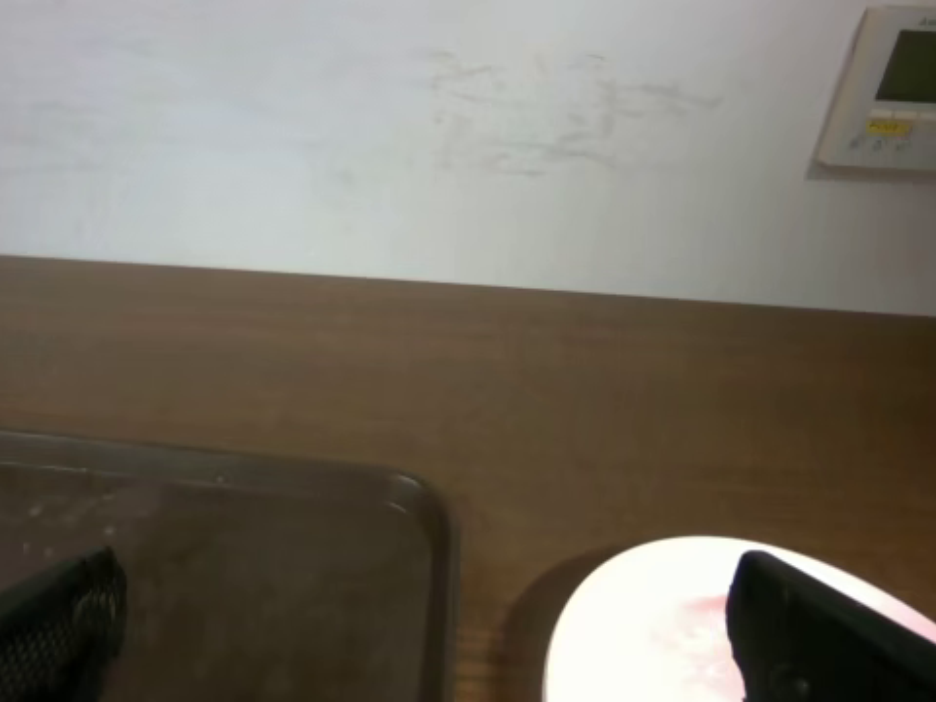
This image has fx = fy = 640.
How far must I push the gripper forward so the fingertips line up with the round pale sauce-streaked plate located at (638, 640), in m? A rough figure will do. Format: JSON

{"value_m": 0.13}

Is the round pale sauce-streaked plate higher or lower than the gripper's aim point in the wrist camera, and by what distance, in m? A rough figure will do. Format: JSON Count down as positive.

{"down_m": 0.16}

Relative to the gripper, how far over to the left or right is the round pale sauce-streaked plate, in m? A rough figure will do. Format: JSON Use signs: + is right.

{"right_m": 0.09}

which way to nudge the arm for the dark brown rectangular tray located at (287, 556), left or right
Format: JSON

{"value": "left"}

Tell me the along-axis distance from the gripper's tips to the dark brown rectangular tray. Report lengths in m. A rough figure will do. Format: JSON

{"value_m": 0.17}

